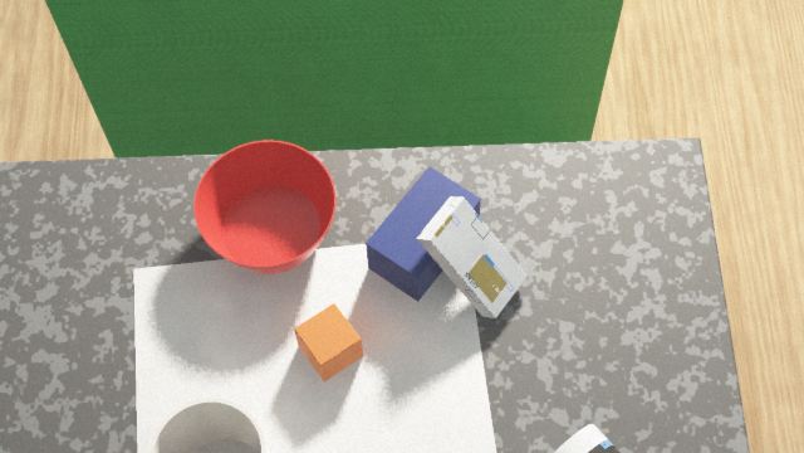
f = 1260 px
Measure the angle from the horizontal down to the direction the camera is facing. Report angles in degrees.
about 64°

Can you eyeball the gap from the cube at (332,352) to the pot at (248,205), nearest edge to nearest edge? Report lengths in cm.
about 4.3 centimeters

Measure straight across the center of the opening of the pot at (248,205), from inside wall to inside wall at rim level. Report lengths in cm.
about 10.7 centimeters

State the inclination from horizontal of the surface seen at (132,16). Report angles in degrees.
about 90°

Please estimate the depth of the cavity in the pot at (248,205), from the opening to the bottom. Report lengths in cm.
about 4.5 centimeters

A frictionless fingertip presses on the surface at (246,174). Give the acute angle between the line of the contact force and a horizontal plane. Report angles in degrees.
about 19°

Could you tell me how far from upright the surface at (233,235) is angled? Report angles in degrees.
about 90°

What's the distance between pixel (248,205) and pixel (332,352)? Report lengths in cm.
about 16.0 centimeters

